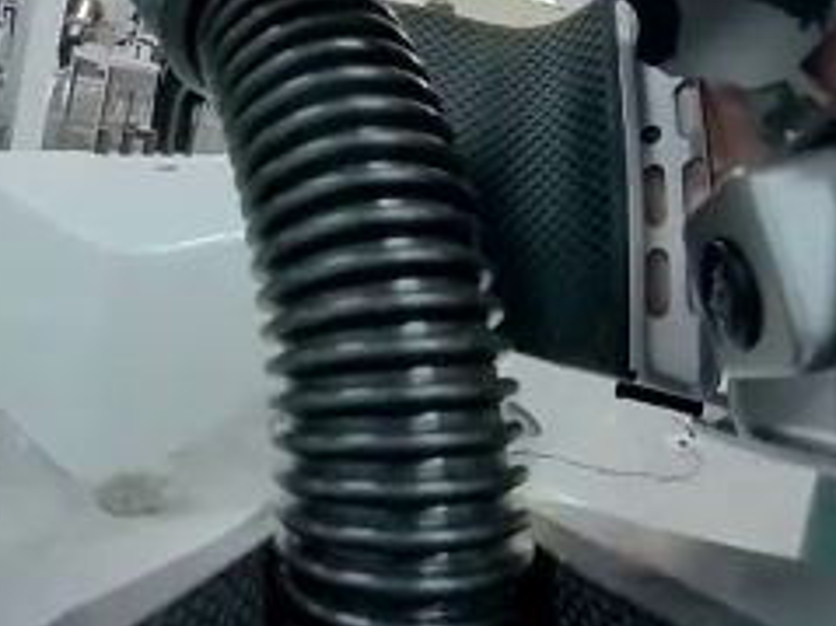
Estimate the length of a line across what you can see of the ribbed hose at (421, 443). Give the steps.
Physical size ≈ 2.7 cm
Edge pixels: (283, 460), (506, 434)
Apparent size = √((506 − 283)² + (460 − 434)²) = 225 px
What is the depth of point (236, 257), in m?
1.175
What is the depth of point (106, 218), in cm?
104.3
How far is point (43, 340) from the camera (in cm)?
100.4
